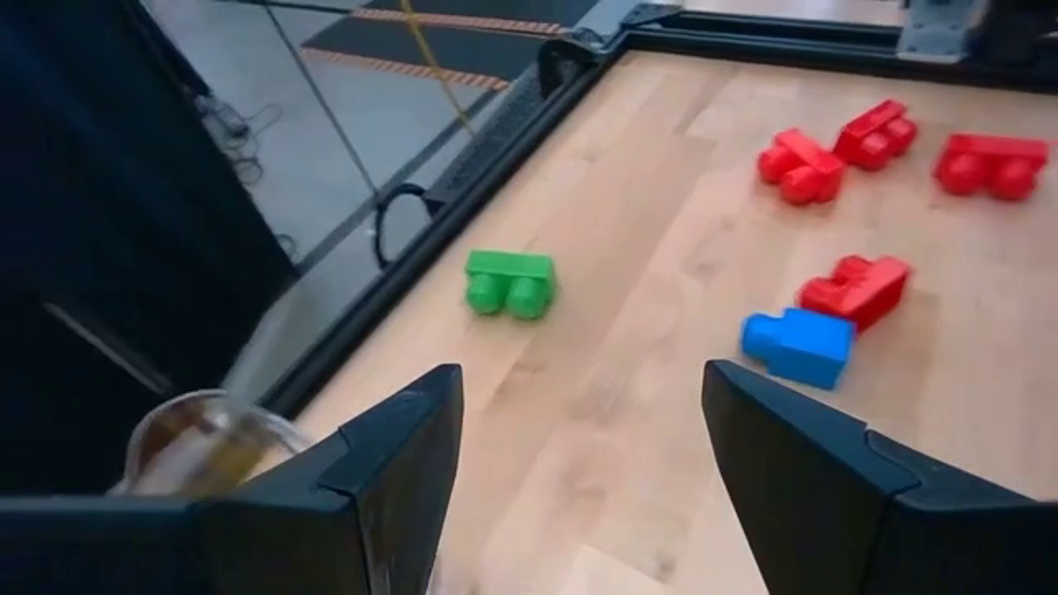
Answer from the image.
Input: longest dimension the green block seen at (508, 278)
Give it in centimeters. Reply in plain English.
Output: The estimated length of the green block seen at (508, 278) is 6 cm.
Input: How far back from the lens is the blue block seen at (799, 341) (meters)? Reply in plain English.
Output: Measured from the camera, the blue block seen at (799, 341) is 0.31 m away.
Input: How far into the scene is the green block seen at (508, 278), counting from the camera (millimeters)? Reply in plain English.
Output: From where the picture was taken, the green block seen at (508, 278) is about 386 mm away.
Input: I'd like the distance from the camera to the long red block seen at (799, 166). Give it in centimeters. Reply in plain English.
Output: The long red block seen at (799, 166) has a depth from the camera of 43 cm.
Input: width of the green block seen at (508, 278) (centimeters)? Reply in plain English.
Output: The width across the green block seen at (508, 278) works out to 4 cm.
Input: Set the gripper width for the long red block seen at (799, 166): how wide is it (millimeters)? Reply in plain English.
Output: The span of the long red block seen at (799, 166) from edge to edge is 66 mm.
